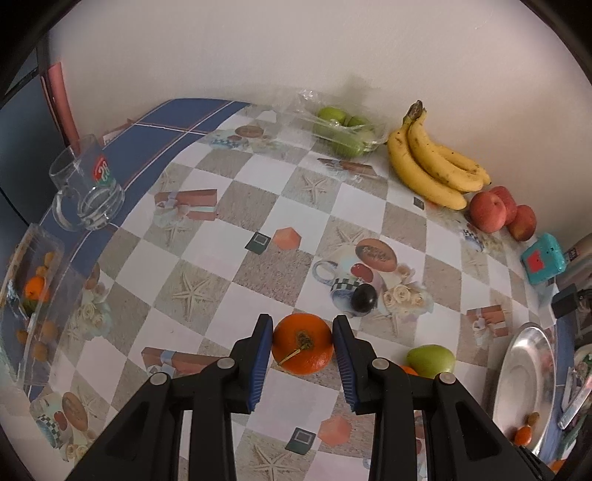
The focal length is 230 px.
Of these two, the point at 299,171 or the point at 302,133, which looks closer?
the point at 299,171

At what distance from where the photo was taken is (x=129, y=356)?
164 millimetres

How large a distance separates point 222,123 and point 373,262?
0.37 metres

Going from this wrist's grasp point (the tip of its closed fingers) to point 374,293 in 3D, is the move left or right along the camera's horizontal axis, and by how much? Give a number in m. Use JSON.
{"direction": "right", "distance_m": 0.072}

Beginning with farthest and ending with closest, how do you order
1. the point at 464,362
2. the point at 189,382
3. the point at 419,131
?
1. the point at 419,131
2. the point at 464,362
3. the point at 189,382

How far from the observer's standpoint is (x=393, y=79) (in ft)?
0.95

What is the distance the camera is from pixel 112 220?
0.763 feet

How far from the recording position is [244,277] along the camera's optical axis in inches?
8.76

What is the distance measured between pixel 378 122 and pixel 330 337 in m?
0.41

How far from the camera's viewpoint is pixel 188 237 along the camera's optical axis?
236 millimetres

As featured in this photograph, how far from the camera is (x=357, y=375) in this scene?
0.07 meters

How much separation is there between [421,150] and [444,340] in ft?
0.88

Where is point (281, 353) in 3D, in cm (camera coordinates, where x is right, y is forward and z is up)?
(-0.9, 10.9, -4.7)

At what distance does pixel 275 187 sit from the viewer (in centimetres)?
27.9

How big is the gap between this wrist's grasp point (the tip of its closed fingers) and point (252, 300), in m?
0.09

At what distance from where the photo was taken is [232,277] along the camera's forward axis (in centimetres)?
22.1

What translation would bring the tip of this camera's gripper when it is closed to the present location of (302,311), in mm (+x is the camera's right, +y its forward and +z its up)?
(3, 83, -14)

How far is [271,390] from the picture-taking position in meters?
0.17

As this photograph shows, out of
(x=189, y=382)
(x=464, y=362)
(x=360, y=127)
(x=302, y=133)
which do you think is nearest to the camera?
(x=189, y=382)

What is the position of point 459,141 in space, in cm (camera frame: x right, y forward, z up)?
(31.7, 32.2, 23.6)

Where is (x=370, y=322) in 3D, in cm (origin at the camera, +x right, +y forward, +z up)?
(7.1, 21.6, -6.2)

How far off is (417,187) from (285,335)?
0.31 meters

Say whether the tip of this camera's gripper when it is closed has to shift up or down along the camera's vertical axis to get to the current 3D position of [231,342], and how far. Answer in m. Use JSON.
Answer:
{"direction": "down", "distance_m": 0.039}

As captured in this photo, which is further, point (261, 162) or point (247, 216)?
point (261, 162)

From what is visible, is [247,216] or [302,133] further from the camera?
[302,133]

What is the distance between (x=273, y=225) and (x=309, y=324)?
0.16m

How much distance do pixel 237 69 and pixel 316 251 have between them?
0.45 meters
